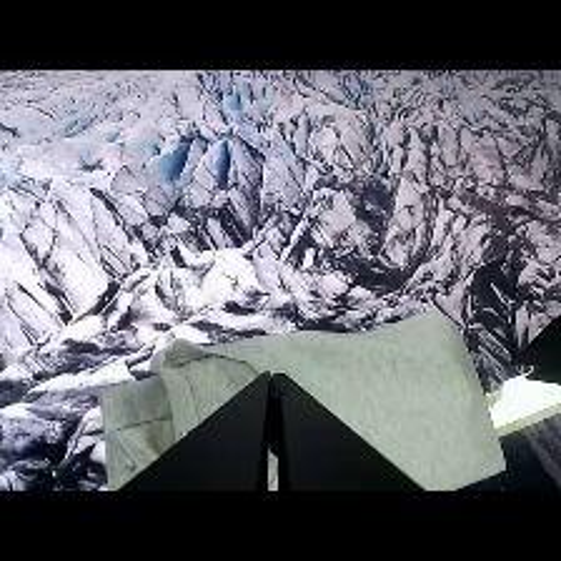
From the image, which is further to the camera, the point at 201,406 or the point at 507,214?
the point at 507,214

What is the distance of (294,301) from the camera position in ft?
1.95

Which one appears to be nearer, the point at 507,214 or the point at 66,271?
the point at 66,271

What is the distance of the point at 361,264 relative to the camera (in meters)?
0.64

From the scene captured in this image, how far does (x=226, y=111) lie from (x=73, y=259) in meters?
0.23

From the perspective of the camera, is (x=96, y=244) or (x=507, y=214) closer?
(x=96, y=244)

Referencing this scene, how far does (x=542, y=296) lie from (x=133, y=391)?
0.48 m

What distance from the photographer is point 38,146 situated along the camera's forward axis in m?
0.55

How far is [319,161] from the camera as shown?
65.4 cm

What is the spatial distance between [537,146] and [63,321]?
0.62 meters

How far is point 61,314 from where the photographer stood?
0.52m

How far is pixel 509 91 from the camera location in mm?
784

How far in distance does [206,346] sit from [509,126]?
501mm

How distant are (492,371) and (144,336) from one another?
378 mm

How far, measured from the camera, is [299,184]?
638mm

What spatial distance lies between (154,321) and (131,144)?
7.11 inches

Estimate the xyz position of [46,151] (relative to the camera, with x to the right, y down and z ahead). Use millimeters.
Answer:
(-199, -129, 554)

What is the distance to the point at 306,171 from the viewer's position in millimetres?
645

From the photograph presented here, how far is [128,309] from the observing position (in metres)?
0.54

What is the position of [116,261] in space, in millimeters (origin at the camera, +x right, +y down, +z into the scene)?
(-133, -27, 548)

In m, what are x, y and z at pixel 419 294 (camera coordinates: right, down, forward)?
(0.170, 0.003, 0.650)
